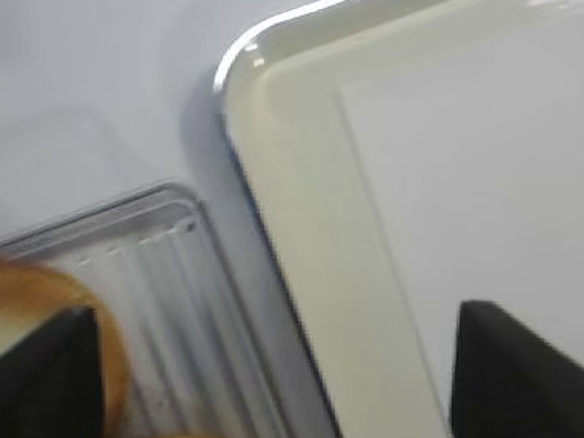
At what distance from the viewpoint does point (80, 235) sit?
263mm

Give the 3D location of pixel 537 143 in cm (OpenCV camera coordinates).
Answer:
(8.7, -2.7, 27.2)

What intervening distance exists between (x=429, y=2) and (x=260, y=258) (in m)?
0.11

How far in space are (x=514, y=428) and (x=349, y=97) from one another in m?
0.18

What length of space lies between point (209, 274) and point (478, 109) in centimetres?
11.2

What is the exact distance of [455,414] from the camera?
0.401 ft

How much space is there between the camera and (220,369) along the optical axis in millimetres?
271

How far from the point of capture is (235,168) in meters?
0.27

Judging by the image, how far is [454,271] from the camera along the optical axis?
0.899 feet

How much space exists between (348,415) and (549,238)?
0.317 ft

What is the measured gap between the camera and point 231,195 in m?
0.27

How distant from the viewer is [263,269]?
0.27 meters

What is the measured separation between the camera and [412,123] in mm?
269

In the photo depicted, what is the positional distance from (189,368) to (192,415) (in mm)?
17

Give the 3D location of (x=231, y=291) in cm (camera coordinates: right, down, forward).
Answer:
(-2.2, 2.6, 26.9)

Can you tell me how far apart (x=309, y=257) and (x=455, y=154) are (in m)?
0.06

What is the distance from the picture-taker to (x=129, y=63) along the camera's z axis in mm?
260

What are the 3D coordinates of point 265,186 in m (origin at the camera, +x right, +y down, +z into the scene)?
(-0.010, -0.011, 0.266)
